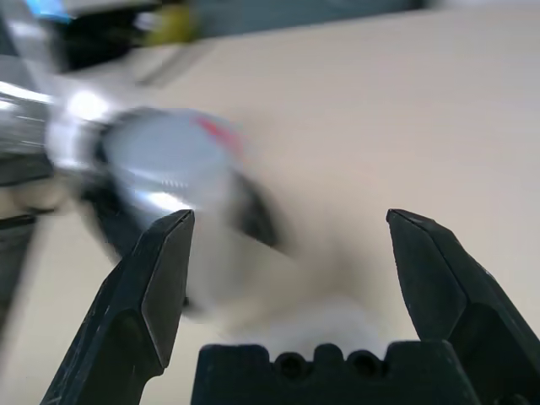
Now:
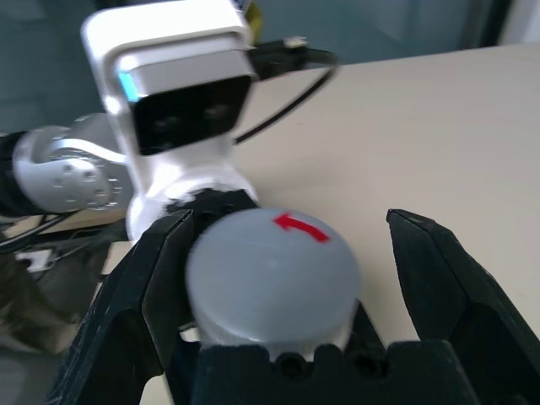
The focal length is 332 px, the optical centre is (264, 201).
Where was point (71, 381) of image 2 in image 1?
on the gripper
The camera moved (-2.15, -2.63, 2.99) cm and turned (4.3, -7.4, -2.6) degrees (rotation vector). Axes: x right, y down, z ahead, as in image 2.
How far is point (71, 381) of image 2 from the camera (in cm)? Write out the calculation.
In image 1: it moves with the camera, so can't triangulate
Depth by eye: about 6.0 cm
